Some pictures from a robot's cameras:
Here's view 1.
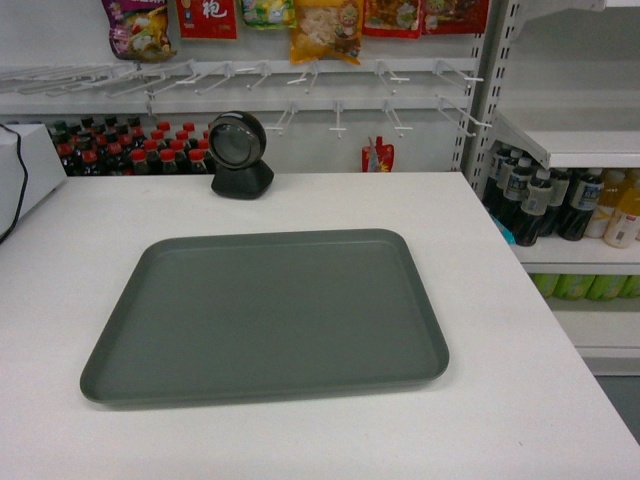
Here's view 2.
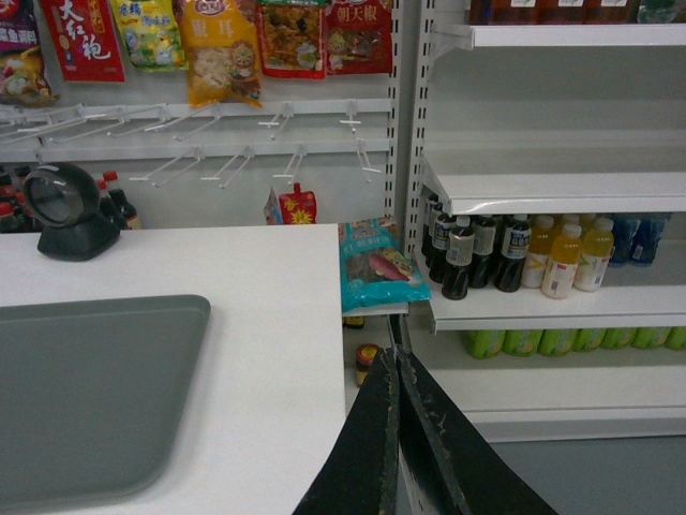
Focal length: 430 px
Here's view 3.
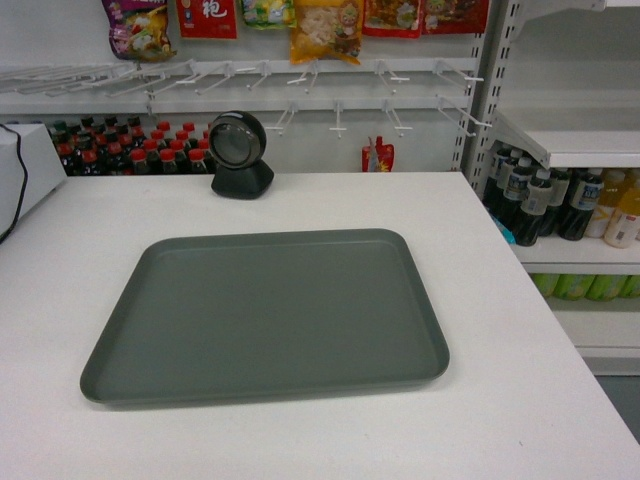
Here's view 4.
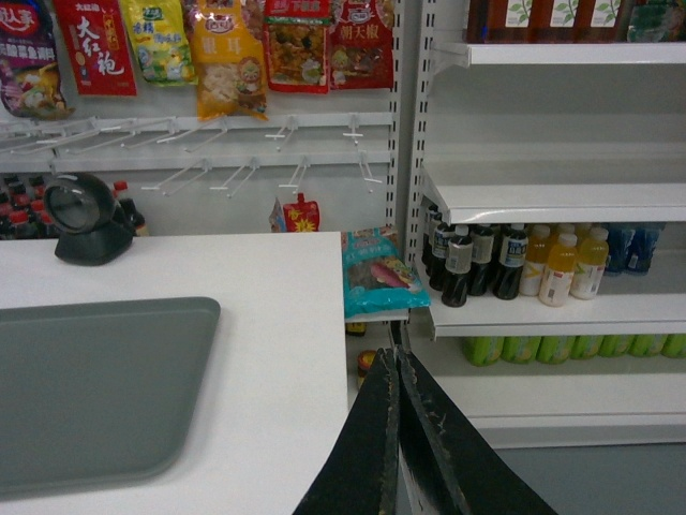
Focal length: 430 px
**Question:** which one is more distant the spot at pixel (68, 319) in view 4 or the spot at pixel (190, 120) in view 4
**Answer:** Between the spot at pixel (68, 319) in view 4 and the spot at pixel (190, 120) in view 4, the object deeper in the scene is the spot at pixel (190, 120) in view 4.

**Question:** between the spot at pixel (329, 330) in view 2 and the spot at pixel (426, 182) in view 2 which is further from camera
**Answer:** Of the pair the spot at pixel (329, 330) in view 2 and the spot at pixel (426, 182) in view 2, the one farther out is the spot at pixel (426, 182) in view 2.

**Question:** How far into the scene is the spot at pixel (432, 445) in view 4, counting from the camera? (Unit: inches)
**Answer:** Along the camera's viewing axis, the spot at pixel (432, 445) in view 4 is 2.7 in out.

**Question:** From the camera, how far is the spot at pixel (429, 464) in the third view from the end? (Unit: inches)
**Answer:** The photo places the spot at pixel (429, 464) in the third view from the end at a depth of 2.8 in.

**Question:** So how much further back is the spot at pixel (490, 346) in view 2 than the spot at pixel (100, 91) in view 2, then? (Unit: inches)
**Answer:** The spot at pixel (490, 346) in view 2 sits deeper in the scene than the spot at pixel (100, 91) in view 2, by 6.6 in.

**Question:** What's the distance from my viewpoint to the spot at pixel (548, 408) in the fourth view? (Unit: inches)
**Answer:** The range from the camera to the spot at pixel (548, 408) in the fourth view is 42.2 in.

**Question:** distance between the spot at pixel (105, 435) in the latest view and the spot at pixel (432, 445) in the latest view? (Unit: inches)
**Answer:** The 3D distance between the spot at pixel (105, 435) in the latest view and the spot at pixel (432, 445) in the latest view comes to 15.8 in.

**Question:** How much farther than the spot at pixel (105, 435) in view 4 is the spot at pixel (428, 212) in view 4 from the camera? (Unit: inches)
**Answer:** Taking the spot at pixel (105, 435) in view 4 as the reference, the spot at pixel (428, 212) in view 4 is farther away by 31.3 in.

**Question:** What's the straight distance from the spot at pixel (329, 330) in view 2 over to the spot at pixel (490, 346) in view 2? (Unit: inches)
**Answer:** The estimated distance from the spot at pixel (490, 346) in view 2 to the spot at pixel (329, 330) in view 2 is 31.7 in.

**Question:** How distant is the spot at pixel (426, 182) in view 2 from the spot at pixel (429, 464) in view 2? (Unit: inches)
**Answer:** The segment joining the spot at pixel (429, 464) in view 2 and the spot at pixel (426, 182) in view 2 has a length of 40.3 in.

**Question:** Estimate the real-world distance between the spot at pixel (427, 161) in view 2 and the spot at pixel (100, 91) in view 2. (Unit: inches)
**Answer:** The 3D distance between the spot at pixel (427, 161) in view 2 and the spot at pixel (100, 91) in view 2 comes to 30.8 in.

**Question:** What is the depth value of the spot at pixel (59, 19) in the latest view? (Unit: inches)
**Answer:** The spot at pixel (59, 19) in the latest view has a depth from the camera of 36.2 in.

